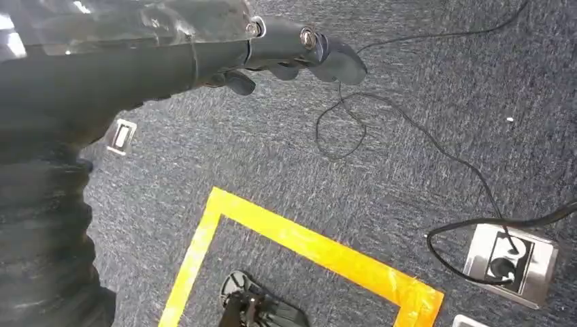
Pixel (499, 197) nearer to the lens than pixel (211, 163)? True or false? true
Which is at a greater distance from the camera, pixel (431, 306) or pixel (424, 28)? pixel (424, 28)
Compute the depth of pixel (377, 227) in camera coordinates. 565 millimetres
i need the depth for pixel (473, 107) 545 millimetres
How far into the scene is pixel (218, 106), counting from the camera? 800 millimetres
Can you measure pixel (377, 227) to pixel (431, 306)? 159 millimetres
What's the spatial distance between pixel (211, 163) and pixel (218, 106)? 161 millimetres
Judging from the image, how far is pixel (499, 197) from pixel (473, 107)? 173 millimetres
